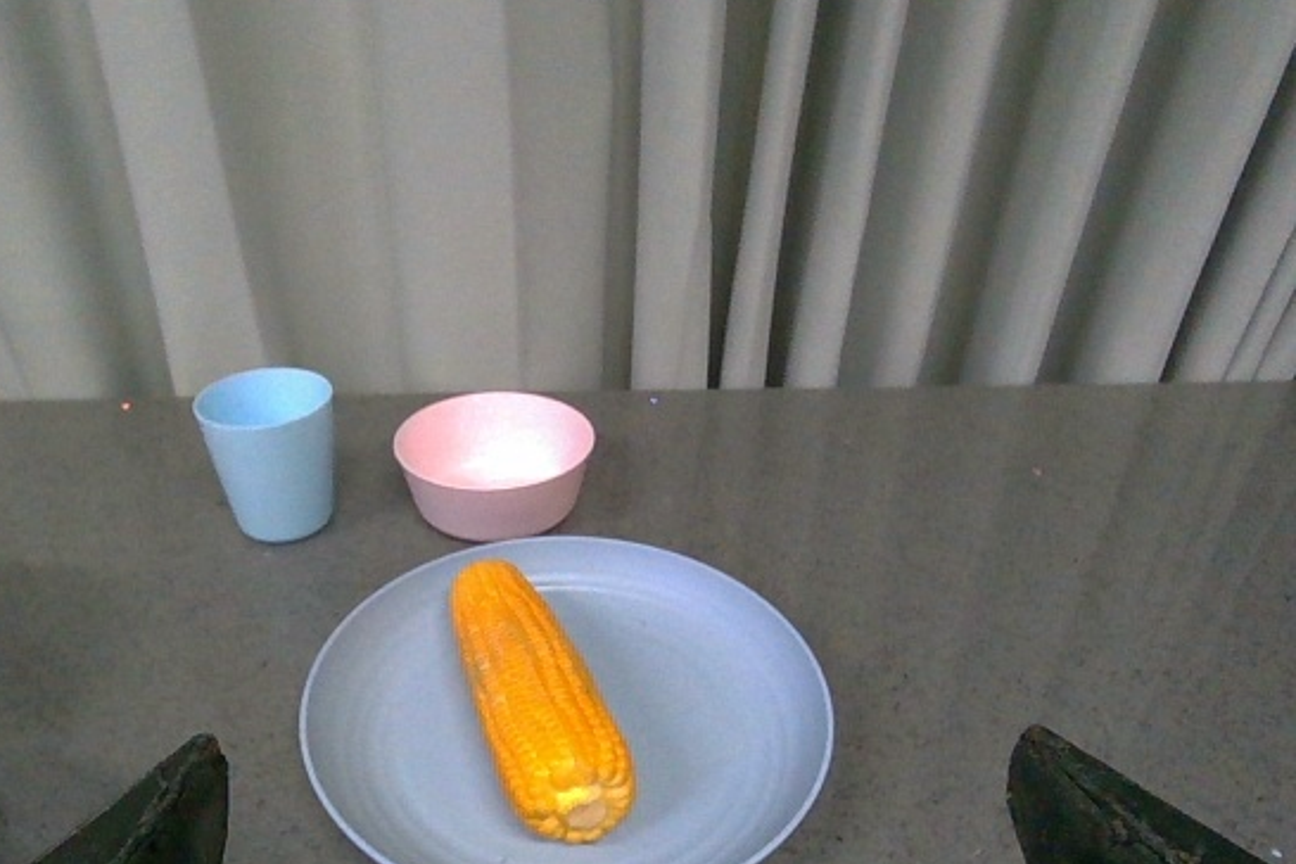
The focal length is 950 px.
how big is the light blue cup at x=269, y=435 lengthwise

10 cm.

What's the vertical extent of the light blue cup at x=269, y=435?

I'd say 8 cm.

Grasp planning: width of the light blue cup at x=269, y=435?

roughly 7 cm

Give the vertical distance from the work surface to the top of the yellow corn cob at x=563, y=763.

Its top is 5 cm up.

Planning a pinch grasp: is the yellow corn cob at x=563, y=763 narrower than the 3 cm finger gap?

no

